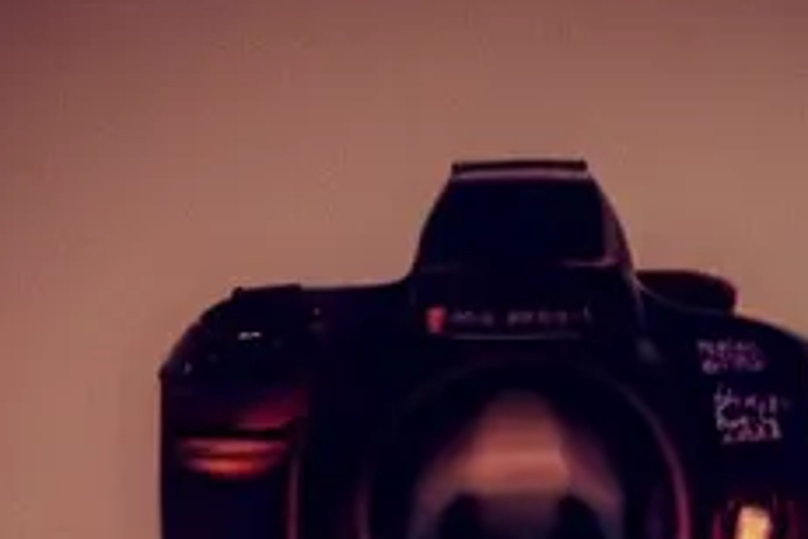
[request] I'd like the distance from the camera to the dslr camera.
Options: 51 cm | 82 cm
[reply] 82 cm
